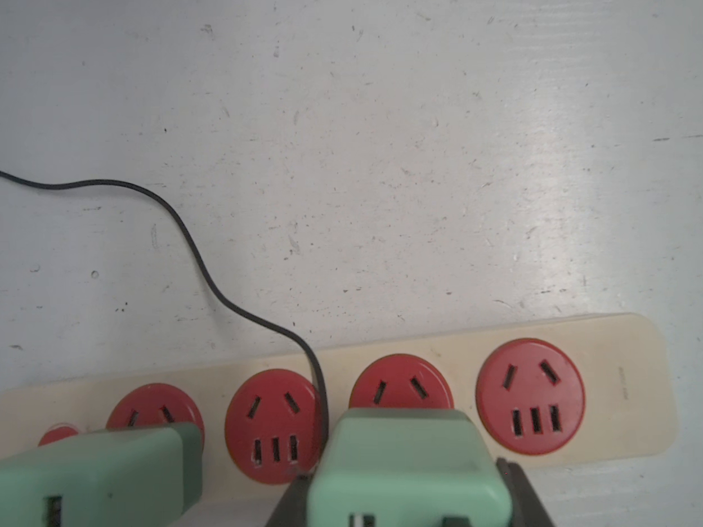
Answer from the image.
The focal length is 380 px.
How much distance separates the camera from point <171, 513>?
Around 131 mm
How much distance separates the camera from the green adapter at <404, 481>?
Around 75 mm
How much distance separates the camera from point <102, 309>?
Around 176 mm
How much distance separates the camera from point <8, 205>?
Around 186 mm
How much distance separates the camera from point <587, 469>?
Around 148 mm
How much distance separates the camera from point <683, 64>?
Around 159 mm
